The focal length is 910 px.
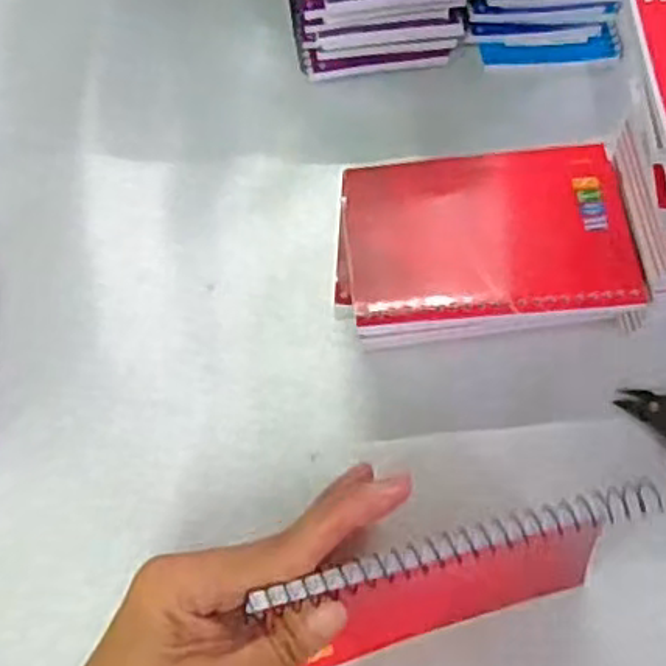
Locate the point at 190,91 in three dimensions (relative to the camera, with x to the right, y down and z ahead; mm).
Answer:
(-80, -138, 522)

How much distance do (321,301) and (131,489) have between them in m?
0.12

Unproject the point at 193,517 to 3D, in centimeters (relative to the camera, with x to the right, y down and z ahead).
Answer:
(-5.9, 8.0, 41.1)

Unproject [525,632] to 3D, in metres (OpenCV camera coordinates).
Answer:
(0.082, 0.127, 0.386)

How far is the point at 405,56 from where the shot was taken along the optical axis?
0.52 meters

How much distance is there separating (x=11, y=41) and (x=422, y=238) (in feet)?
0.97

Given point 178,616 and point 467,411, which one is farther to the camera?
point 467,411

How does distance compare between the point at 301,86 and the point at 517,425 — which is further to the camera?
the point at 301,86

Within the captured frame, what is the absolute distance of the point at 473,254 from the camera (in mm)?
403

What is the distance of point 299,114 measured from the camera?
0.51 m

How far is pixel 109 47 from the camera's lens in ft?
1.78

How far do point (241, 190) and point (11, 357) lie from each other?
139mm

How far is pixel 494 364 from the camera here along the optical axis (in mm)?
431

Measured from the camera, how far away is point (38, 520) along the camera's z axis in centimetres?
41.3

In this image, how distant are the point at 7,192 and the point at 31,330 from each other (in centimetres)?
8.7

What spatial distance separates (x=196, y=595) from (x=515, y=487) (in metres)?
0.15

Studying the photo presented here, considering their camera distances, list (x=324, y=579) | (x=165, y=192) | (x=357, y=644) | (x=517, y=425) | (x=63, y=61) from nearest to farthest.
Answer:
(x=324, y=579)
(x=357, y=644)
(x=517, y=425)
(x=165, y=192)
(x=63, y=61)

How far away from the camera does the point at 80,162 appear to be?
1.655ft

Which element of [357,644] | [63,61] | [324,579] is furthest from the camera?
[63,61]

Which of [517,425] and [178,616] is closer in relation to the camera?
[178,616]

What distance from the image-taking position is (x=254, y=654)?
1.046ft

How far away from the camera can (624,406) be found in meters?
0.42

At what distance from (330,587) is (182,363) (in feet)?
0.54
